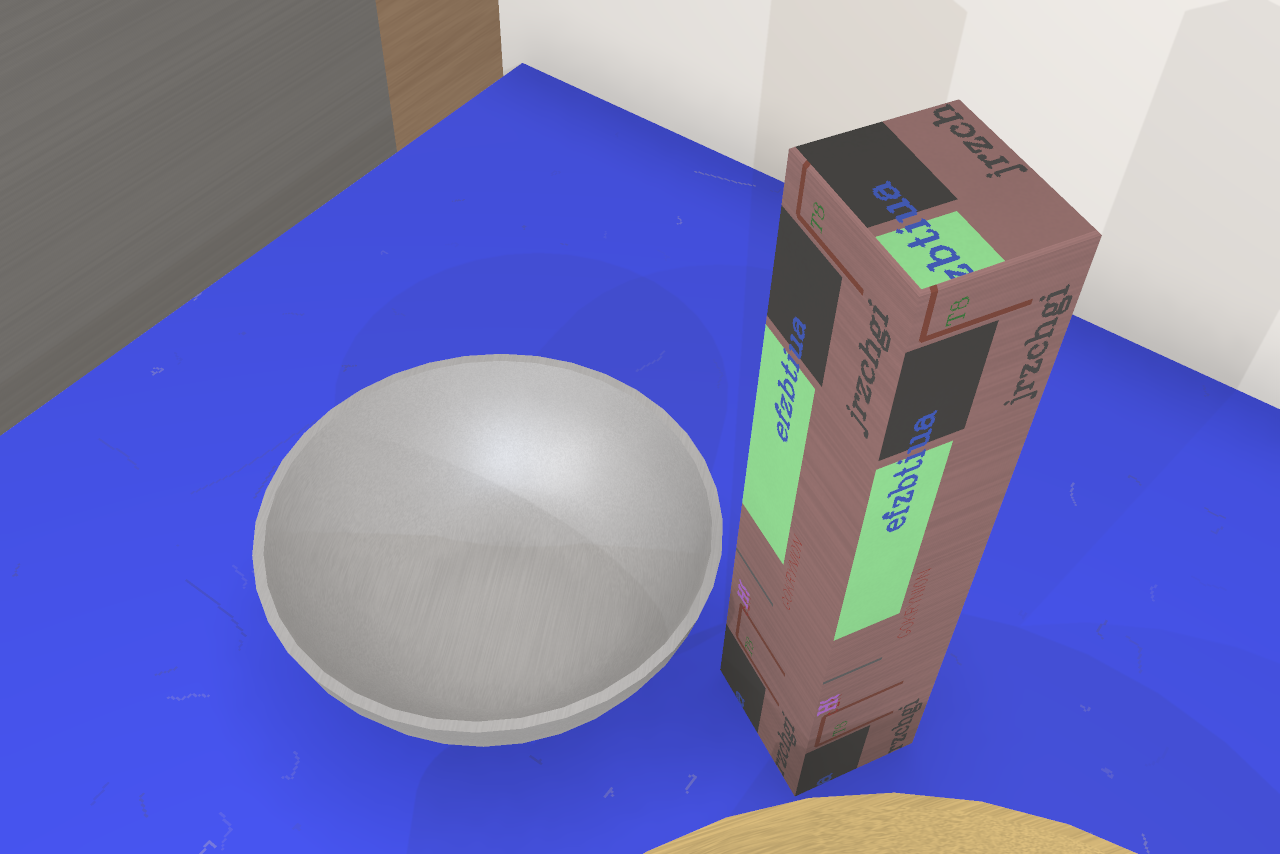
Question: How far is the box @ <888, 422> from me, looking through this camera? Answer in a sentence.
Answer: I'd say 24.8 centimetres.

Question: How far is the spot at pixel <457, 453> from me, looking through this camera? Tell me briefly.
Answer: Roughly 42.0 centimetres from the viewpoint.

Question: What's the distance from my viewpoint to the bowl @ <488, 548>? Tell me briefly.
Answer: 41.6 centimetres from the camera.

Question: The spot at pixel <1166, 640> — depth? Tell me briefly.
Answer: Close to 40.4 centimetres.

